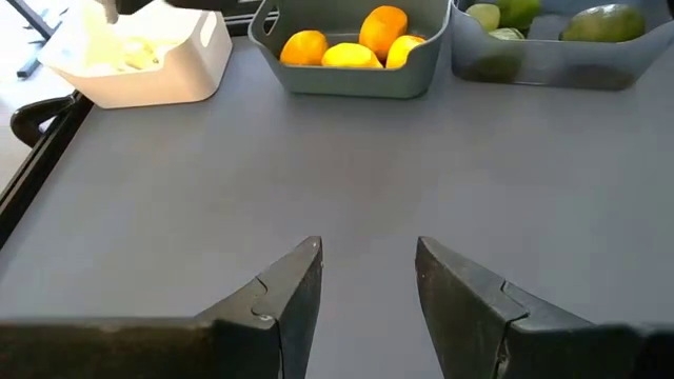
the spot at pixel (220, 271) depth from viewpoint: 30 cm
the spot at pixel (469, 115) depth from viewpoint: 35 cm
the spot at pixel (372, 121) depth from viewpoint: 37 cm
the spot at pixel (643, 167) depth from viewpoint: 29 cm
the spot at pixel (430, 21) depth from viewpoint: 40 cm
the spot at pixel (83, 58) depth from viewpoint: 43 cm
